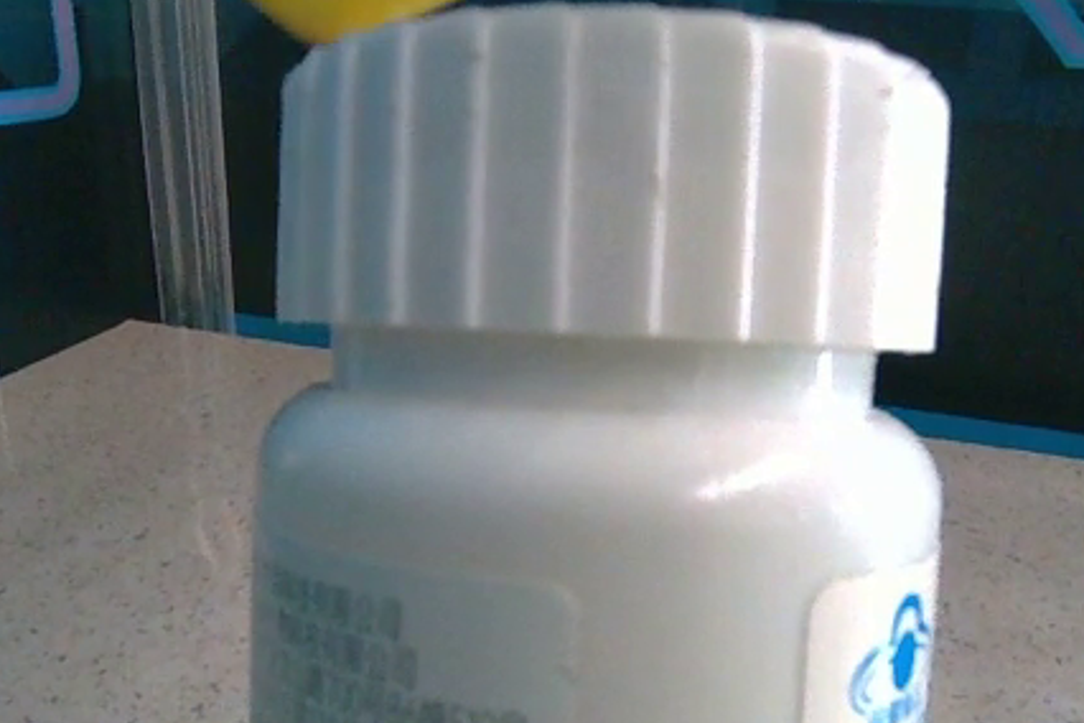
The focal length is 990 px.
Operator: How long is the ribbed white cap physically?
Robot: around 4.1cm
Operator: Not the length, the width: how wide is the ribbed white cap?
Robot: around 1.7cm
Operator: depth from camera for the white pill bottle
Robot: around 5.1cm
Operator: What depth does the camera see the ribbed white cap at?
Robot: around 5.1cm
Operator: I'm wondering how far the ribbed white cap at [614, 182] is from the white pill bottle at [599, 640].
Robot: around 2.3cm
